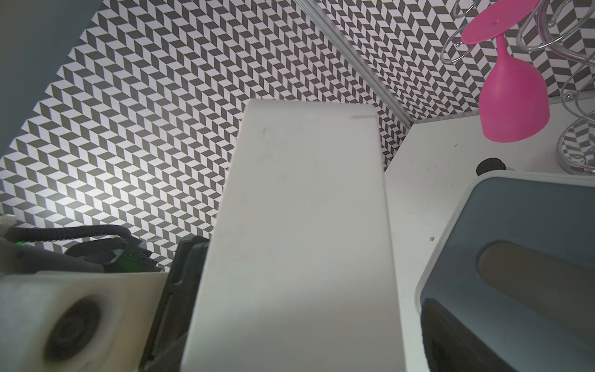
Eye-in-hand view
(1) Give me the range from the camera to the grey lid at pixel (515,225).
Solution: 13.6 centimeters.
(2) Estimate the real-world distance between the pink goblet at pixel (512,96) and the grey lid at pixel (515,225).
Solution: 26.6 centimeters.
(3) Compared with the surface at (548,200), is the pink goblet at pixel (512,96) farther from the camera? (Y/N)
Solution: Y.
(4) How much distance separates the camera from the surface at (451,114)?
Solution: 69.6 centimeters.
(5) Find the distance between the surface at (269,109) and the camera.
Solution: 9.3 centimeters.
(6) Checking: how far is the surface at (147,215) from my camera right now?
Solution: 64.2 centimeters.
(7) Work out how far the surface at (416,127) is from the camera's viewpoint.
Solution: 79.2 centimeters.
